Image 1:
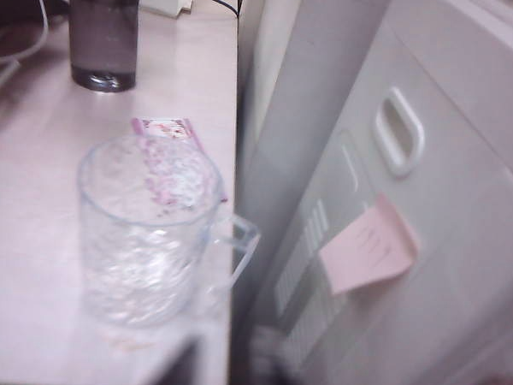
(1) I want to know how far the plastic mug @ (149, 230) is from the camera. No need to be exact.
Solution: The camera is 21 cm from the plastic mug @ (149, 230).
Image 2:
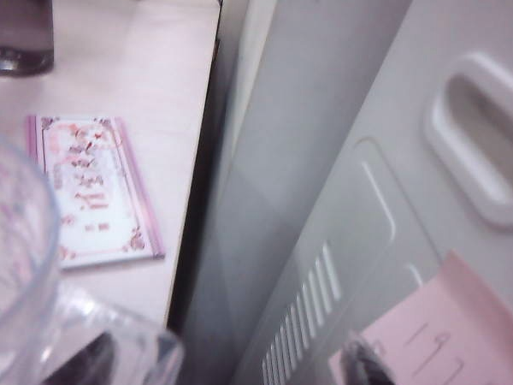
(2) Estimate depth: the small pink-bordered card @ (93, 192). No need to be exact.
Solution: That's 23 cm.
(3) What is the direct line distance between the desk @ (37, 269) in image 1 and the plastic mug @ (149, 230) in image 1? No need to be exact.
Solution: Estimated: 11 cm.
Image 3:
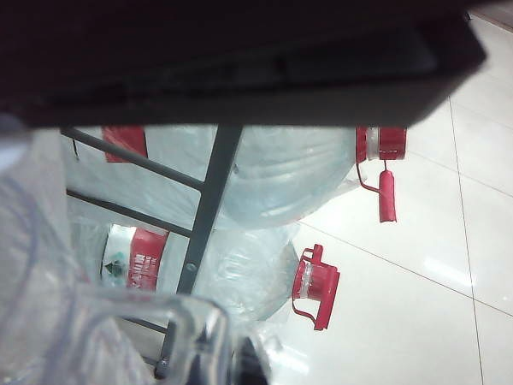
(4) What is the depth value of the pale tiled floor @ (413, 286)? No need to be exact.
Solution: The pale tiled floor @ (413, 286) sits about 107 cm away.
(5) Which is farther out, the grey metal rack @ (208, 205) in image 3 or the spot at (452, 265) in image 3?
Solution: The spot at (452, 265) in image 3 is the more distant one.
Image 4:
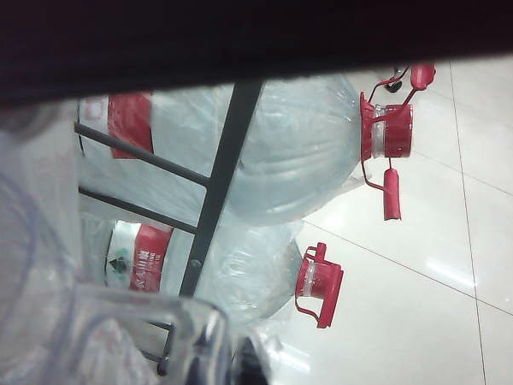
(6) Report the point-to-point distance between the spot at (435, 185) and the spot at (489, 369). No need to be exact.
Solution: My estimate is 65 cm.
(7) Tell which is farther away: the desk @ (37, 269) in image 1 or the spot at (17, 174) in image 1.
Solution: My answer is the spot at (17, 174) in image 1.
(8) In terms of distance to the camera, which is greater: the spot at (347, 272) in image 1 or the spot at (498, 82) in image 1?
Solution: The more distant is the spot at (347, 272) in image 1.
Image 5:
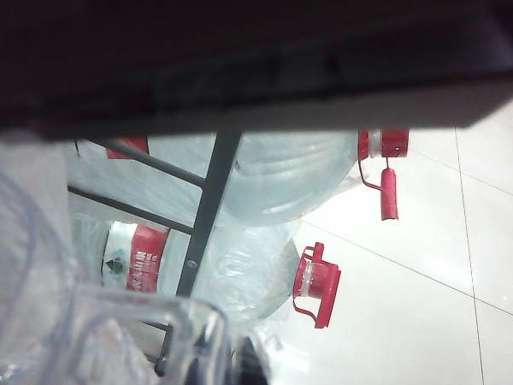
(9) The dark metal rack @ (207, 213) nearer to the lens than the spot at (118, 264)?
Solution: yes
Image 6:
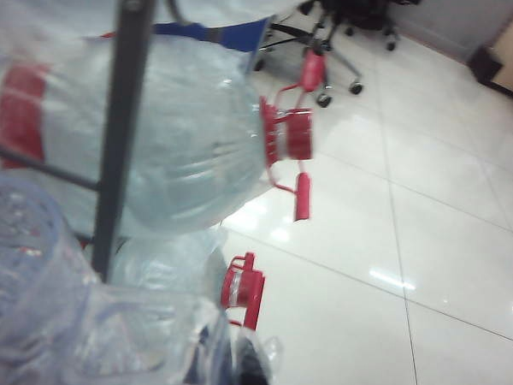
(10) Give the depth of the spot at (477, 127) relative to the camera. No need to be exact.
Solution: I'd say 244 cm.
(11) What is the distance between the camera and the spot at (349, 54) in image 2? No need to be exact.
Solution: Approximately 28 cm.
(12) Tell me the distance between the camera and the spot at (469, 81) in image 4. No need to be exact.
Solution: Close to 211 cm.
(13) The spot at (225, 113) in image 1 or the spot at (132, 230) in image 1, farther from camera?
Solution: The spot at (225, 113) in image 1, by depth.
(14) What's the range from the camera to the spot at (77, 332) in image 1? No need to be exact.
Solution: Roughly 24 cm.
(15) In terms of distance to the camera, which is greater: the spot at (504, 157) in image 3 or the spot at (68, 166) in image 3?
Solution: It's the spot at (504, 157) in image 3.
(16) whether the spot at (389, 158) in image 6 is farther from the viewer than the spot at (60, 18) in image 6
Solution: yes
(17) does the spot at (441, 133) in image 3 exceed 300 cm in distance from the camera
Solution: no
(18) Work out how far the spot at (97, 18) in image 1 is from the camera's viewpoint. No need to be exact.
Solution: That's 41 cm.
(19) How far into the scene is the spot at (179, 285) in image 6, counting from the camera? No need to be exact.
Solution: Roughly 61 cm.
